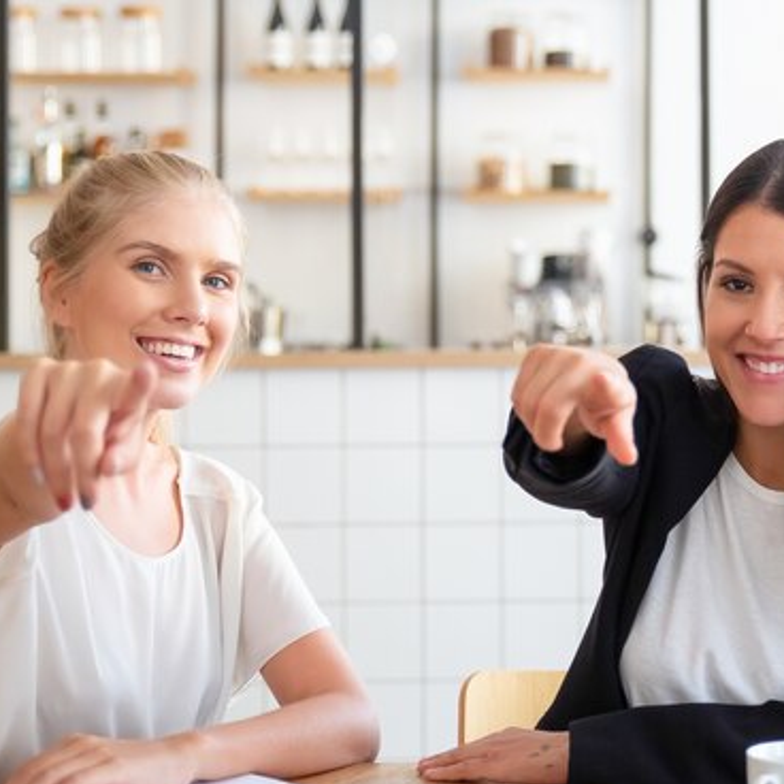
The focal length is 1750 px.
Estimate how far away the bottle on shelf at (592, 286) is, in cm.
526.2
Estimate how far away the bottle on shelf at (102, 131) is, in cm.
568.8
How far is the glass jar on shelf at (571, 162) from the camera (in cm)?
564.1
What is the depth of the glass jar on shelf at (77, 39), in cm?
567.2
